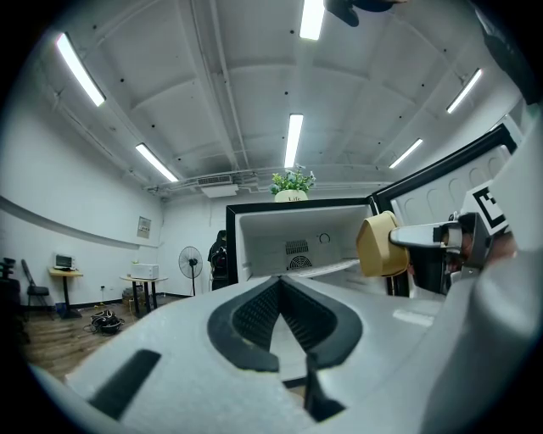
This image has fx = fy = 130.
Operator: Estimate the distance from the camera to the container at <379, 246>.
Robot: Approximately 0.18 meters
Operator: Give me the range from the camera to point <298, 245>.
Robot: Approximately 0.49 meters
Operator: How do point <206, 227> and point <214, 112> compare, which is closer to the camera?
Robot: Point <214, 112>
Operator: Depth-wise, point <290, 153> or point <325, 152>: which comes first?
Robot: Point <290, 153>
Operator: If I drew a straight line from the container at <379, 246> to point <298, 245>, how long would it be?
Robot: Approximately 0.33 meters
Operator: Give me the range from the camera to point <184, 287>.
Robot: Approximately 2.84 meters
Operator: Estimate depth: point <197, 200>.
Robot: Approximately 3.62 meters
